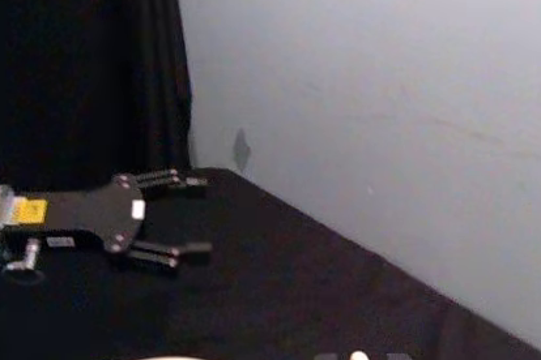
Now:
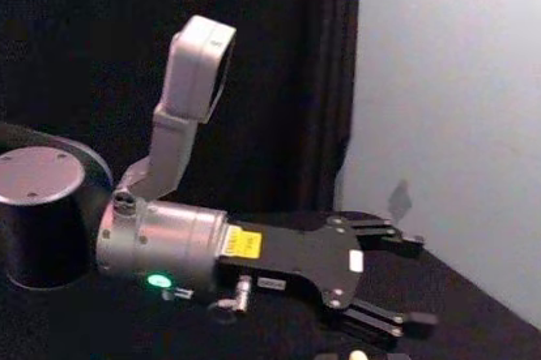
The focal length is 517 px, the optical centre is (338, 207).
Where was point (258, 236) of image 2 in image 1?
[43, 203]
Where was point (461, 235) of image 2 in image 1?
[292, 173]
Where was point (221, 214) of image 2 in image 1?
[0, 189]
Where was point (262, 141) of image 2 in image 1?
[102, 112]
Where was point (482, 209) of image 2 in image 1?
[303, 146]
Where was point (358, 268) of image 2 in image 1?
[140, 215]
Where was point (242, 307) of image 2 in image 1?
[30, 266]
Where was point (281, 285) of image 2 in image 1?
[70, 241]
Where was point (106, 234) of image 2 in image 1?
out of view
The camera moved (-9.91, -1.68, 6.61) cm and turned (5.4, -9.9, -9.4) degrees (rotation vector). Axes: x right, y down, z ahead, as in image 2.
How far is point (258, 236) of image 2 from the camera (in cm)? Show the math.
Match in image 1: (43, 203)
Lens distortion: small
Corrected for the turn = (43, 203) rotated by (-5.4, 9.9, 9.4) degrees = (152, 213)
Parallax in x = 152 - 258 = -106 px
Pixels from centre = 152 - 338 = -186 px
Depth = (focal length * move right - pixels from centre * move ahead) / parallax = (517 * (-9.91) - (-186) * 6.61) / (-106) = (-5123.47 - (-1229.46)) / (-106) = -3894.01 / (-106) = 36.7 cm
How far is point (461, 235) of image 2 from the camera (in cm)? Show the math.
Match in image 1: (292, 173)
Lens distortion: small
Corrected for the turn = (292, 173) rotated by (-5.4, 9.9, 9.4) degrees = (383, 222)
Parallax in x = 383 - 461 = -78 px
Pixels from centre = 383 - 338 = 45 px
Depth = (focal length * move right - pixels from centre * move ahead) / parallax = (517 * (-9.91) - 45 * 6.61) / (-78) = (-5123.47 - 297.45) / (-78) = -5420.92 / (-78) = 69.5 cm
